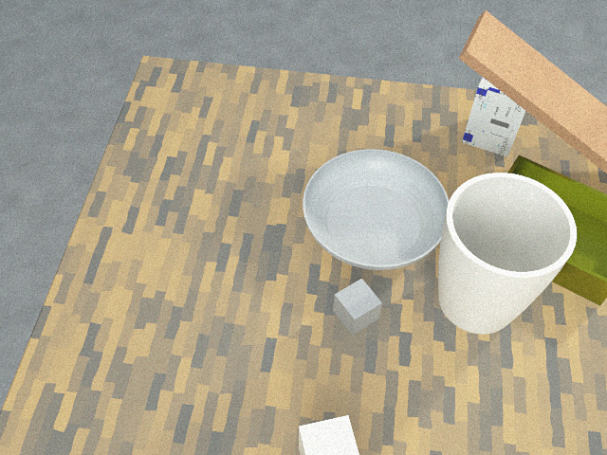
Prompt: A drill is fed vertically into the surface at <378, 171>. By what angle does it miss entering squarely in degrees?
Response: approximately 42 deg

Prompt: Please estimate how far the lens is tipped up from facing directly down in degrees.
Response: approximately 35 deg

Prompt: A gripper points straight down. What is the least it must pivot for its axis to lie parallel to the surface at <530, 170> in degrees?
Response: approximately 0 deg

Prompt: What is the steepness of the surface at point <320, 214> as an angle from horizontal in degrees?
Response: approximately 37 deg

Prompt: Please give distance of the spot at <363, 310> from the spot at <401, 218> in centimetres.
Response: approximately 12 cm

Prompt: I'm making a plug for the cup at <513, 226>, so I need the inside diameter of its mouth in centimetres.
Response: approximately 9 cm

